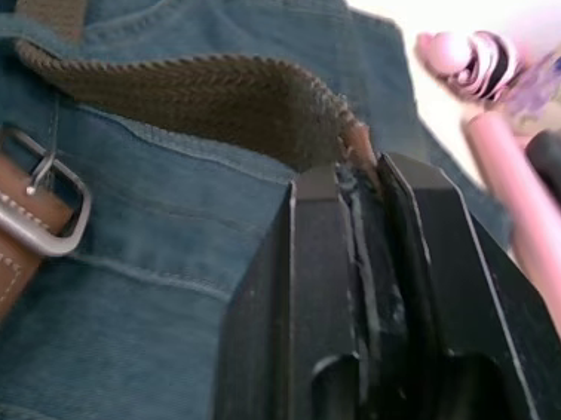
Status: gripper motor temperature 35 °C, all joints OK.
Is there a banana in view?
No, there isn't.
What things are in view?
A blue denim item with a brown woven strap and a buckled brown leather strap, black gripper jaws, and some blurry pink, purple and black objects at the right.
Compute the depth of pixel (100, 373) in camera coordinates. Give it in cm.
21.4 centimeters
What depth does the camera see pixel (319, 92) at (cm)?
11.6 centimeters
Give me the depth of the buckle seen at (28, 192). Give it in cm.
20.5 centimeters
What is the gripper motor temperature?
35 °C
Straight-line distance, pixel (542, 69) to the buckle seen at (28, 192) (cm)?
52.4 centimeters
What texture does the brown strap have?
The brown strap has a coarse woven texture.
